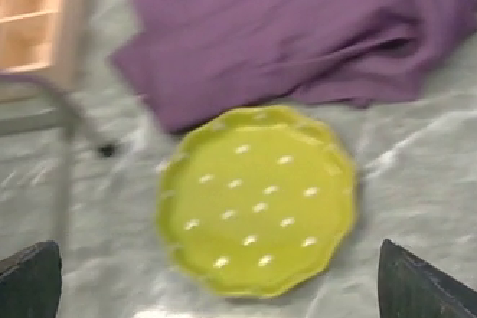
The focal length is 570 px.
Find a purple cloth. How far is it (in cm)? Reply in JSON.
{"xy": [264, 6], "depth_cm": 60.3}
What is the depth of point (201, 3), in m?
0.63
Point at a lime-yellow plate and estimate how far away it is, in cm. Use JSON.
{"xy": [255, 215], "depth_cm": 54.7}
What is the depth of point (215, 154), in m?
0.58
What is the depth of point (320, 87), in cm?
57.6
